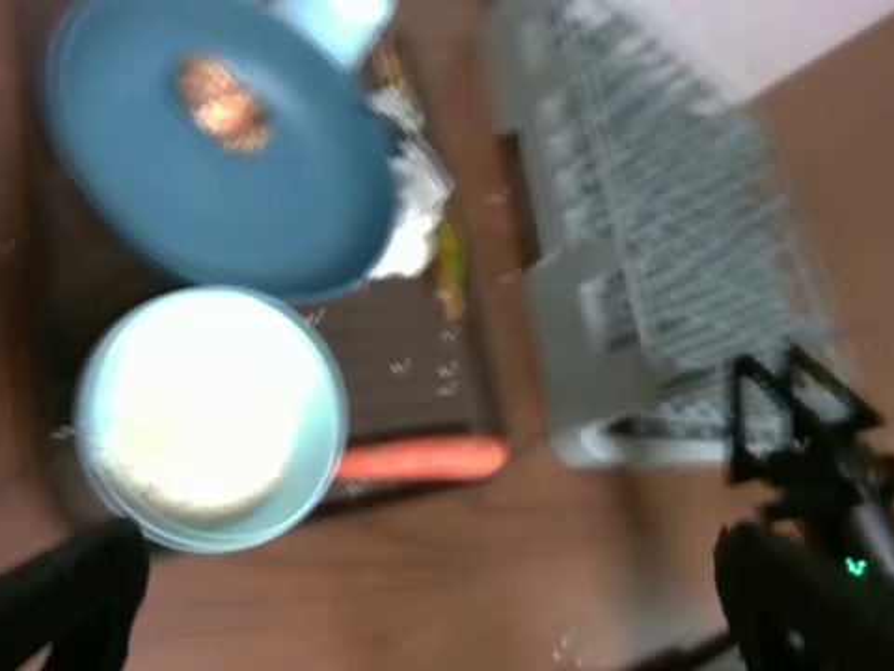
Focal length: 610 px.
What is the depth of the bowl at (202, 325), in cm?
27.6
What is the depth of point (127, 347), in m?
0.272
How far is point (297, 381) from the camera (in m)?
0.321
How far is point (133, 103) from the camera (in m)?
0.339
